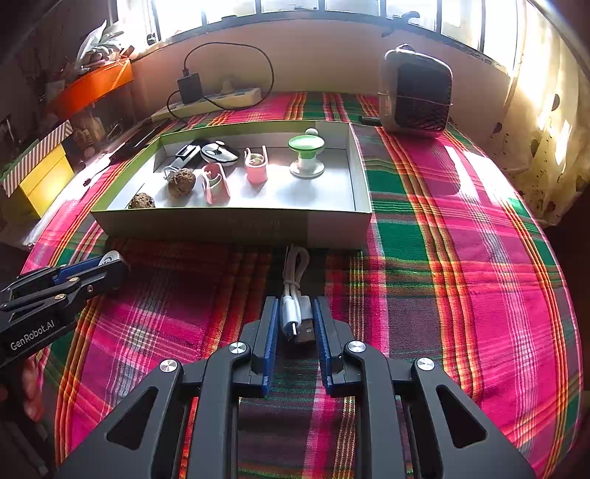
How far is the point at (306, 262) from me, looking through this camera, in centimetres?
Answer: 14.6 cm.
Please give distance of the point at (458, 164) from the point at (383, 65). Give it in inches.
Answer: My estimate is 6.7 in.
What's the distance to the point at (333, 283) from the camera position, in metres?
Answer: Close to 0.139 m.
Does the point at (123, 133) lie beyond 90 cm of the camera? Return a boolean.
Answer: false
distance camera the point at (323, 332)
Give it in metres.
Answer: That's 0.089 m.
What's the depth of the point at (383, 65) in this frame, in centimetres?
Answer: That's 21.5 cm.
